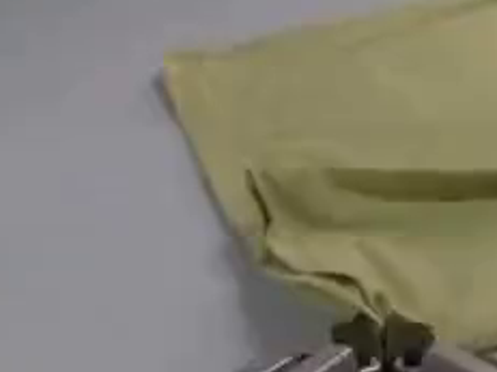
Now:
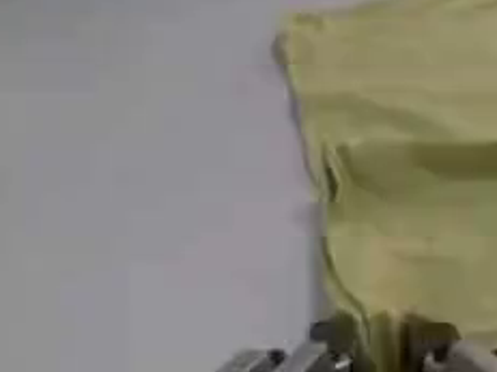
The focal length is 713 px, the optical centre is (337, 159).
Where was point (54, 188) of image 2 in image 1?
[11, 299]
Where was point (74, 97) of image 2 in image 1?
[37, 166]
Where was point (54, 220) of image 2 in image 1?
[10, 350]
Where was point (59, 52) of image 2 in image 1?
[20, 101]
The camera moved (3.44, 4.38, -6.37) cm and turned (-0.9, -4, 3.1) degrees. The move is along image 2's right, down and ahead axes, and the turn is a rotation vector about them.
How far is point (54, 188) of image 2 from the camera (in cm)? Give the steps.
Same point in image 1: (11, 299)
Lens distortion: small
Corrected for the turn = (11, 299) rotated by (0.9, 4, -3.1) degrees = (78, 299)
Parallax in y = 299 − 188 = 111 px
Pixels from centre = 299 − 159 = 140 px
Depth = (focal length × move down − pixels from centre × move ahead) / parallax = (713 × 4.38 − 140 × (-6.37)) / 111 = (3122.94 − (-891.8)) / 111 = 4014.74 / 111 = 36.2 cm
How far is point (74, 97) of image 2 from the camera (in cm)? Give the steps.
Same point in image 1: (37, 166)
Lens distortion: small
Corrected for the turn = (37, 166) rotated by (0.9, 4, -3.1) degrees = (95, 169)
Parallax in y = 169 − 97 = 72 px
Pixels from centre = 169 − 159 = 10 px
Depth = (focal length × move down − pixels from centre × move ahead) / parallax = (713 × 4.38 − 10 × (-6.37)) / 72 = (3122.94 − (-63.7)) / 72 = 3186.64 / 72 = 44.3 cm
